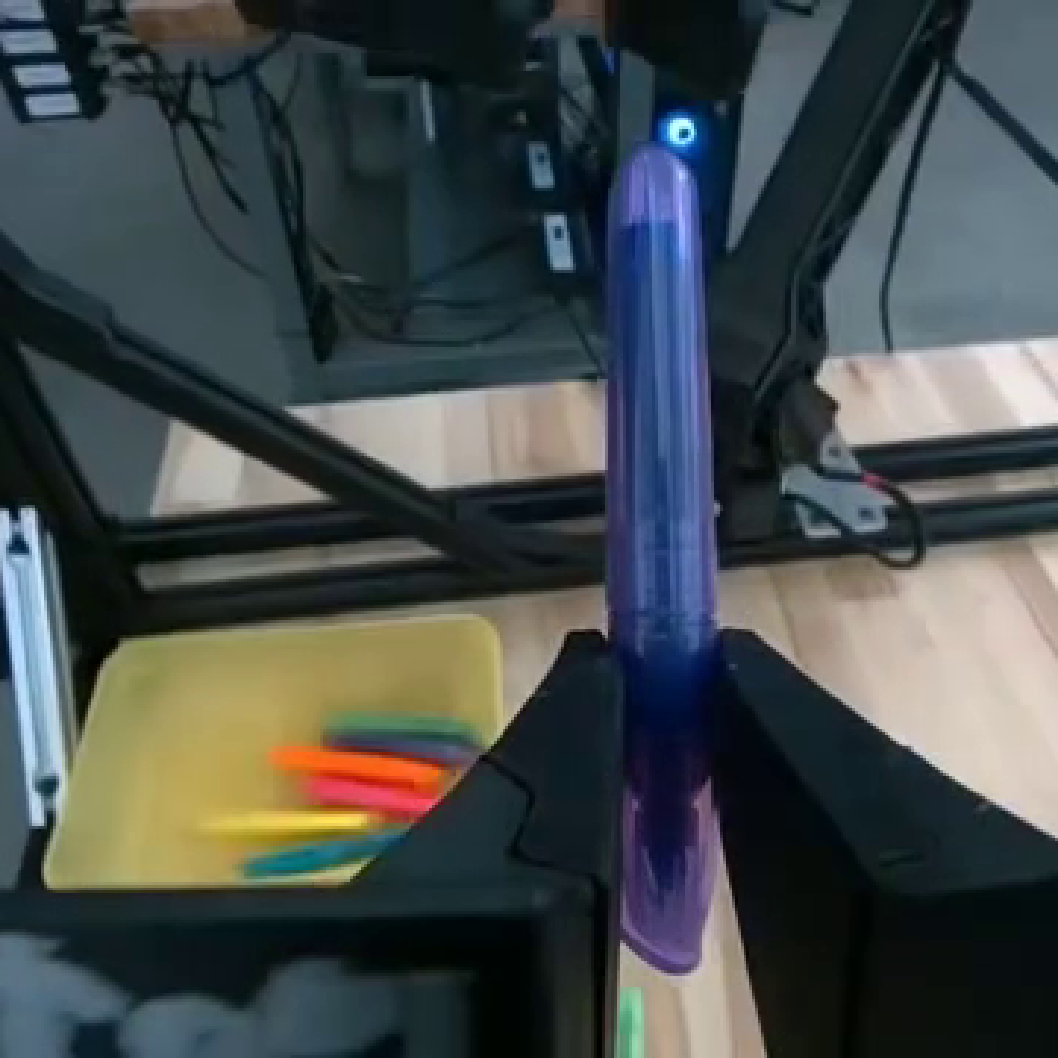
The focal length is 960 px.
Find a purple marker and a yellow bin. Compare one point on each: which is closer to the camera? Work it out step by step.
Purple marker: pixel (665, 633), depth ≈ 9.6 cm
Yellow bin: pixel (207, 695), depth ≈ 48.7 cm
Compare the depths: 9.6 < 48.7
Closer to the camera: purple marker
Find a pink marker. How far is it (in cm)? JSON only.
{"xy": [351, 789], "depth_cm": 46.5}
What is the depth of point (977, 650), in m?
0.53
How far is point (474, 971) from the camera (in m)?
0.04
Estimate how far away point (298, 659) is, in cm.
48.3
